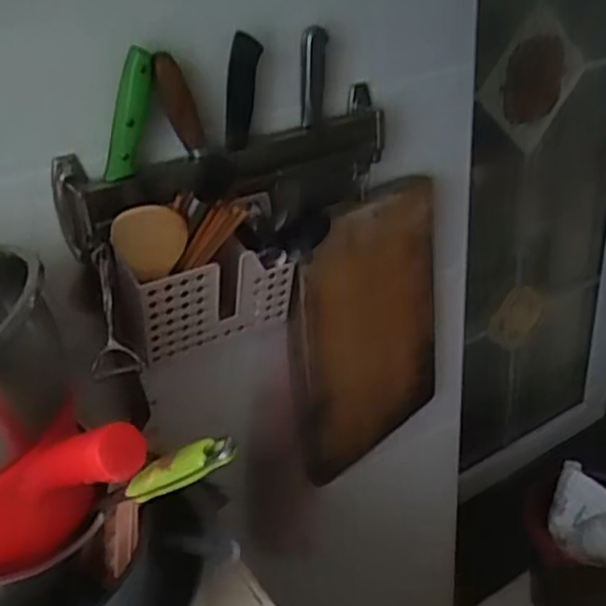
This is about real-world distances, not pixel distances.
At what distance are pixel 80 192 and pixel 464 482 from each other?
1.369 m

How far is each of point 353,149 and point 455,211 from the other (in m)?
0.284

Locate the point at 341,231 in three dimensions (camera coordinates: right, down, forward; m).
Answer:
(0.043, -0.081, 0.824)

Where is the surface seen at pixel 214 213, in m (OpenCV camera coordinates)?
(-0.078, -0.079, 0.642)

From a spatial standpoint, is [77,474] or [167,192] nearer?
[77,474]

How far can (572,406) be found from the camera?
1.972 m

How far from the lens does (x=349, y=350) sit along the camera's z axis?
3.353 feet

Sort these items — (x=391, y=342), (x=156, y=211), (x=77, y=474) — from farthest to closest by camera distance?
(x=391, y=342) > (x=156, y=211) > (x=77, y=474)

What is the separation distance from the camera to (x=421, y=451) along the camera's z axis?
1.253 metres

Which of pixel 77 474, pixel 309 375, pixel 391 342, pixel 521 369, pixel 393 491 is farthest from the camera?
pixel 521 369

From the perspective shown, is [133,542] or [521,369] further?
[521,369]

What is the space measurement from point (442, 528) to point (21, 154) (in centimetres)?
104.8

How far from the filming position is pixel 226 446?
495 mm

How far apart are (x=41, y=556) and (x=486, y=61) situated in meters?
1.015

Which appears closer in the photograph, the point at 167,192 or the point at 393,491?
the point at 167,192

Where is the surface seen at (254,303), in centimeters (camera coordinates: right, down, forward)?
(-5.3, 0.1, 80.0)

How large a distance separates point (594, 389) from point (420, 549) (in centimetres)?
91.9

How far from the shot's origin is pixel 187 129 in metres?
0.724

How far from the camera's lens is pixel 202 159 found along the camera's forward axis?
0.751 metres

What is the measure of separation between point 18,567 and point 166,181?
1.292 feet

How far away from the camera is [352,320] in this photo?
38.97 inches

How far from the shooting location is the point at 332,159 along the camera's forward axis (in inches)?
33.48

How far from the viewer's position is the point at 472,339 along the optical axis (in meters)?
1.616
